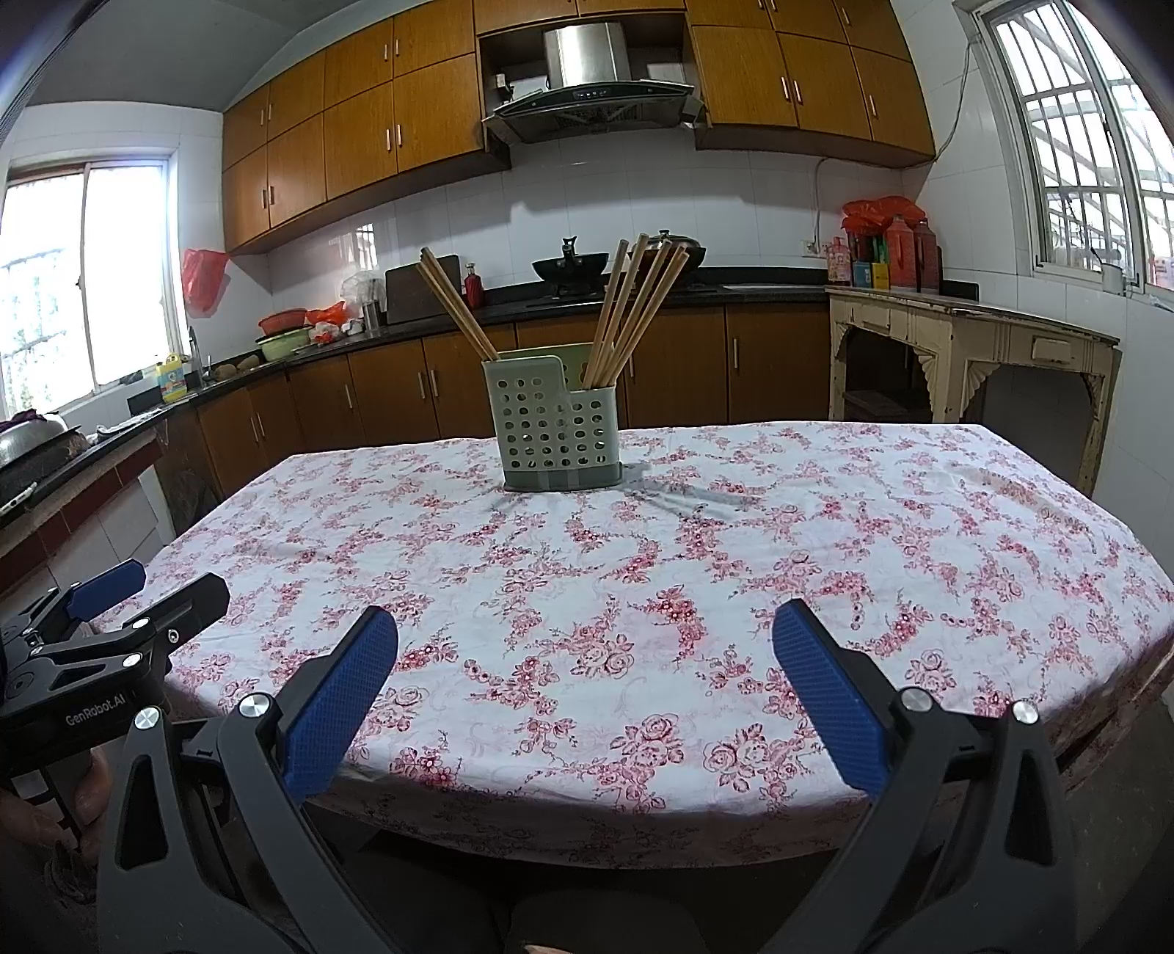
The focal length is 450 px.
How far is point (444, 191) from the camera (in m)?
1.872
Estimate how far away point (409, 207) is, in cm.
191.2
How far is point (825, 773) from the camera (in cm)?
16.3
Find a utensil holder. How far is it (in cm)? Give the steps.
Location: (556, 428)
Edge pixels: (494, 426), (616, 411)
Apparent span = √((616 − 494)² + (426 − 411)²) = 123 px
Physical span ≈ 12.7 cm
Distance from the camera = focal length × physical span / apparent span = 450 × 12.7 / 123 = 46.5 cm
